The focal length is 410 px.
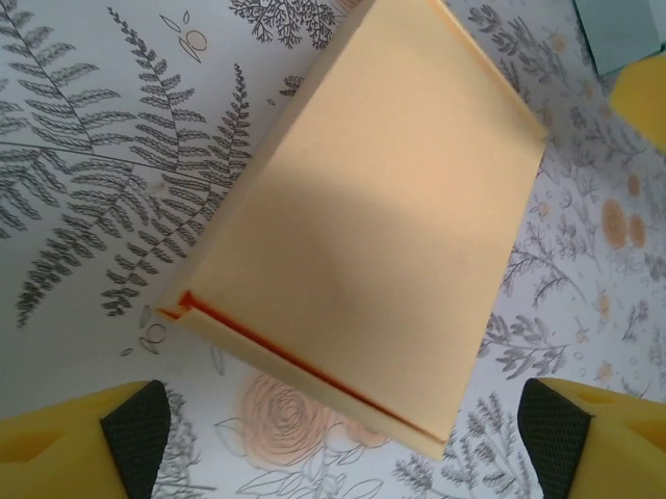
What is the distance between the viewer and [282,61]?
0.165 meters

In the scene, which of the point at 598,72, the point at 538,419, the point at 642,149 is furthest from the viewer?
the point at 642,149

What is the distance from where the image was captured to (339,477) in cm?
16.0

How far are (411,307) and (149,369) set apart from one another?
0.087 m

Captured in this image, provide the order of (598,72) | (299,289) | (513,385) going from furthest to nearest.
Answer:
(598,72) → (513,385) → (299,289)

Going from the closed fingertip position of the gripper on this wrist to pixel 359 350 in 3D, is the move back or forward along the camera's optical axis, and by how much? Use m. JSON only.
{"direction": "forward", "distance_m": 0.029}

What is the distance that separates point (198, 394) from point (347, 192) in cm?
8.3

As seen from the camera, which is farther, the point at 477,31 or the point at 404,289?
the point at 477,31

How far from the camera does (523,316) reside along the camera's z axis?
236 mm

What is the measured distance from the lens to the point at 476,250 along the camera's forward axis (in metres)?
0.155

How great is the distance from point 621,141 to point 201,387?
0.369m

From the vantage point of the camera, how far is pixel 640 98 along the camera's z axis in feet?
0.434

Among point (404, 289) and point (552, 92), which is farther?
point (552, 92)

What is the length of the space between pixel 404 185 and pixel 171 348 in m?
0.094

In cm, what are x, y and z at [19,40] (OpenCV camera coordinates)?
(-9.3, -6.2, 11.8)

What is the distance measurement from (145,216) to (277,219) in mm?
50

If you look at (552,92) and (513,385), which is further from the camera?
(552,92)

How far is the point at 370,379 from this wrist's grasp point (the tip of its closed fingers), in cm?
3.2

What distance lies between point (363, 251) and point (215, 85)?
8.4 centimetres

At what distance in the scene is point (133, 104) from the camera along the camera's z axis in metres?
0.133

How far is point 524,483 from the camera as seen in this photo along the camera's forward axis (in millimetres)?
221

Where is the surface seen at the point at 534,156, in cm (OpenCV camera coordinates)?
(8.8, -4.2, 18.0)

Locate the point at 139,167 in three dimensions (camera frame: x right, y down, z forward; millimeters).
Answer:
(-64, -27, 132)

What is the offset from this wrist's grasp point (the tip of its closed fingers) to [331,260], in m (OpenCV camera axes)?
(-0.003, -0.031, 0.027)

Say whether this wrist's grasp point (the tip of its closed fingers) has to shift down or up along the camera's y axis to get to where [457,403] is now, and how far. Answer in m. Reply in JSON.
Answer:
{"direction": "down", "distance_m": 0.020}

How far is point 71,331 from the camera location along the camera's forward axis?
117mm

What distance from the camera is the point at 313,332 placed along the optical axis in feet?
0.378
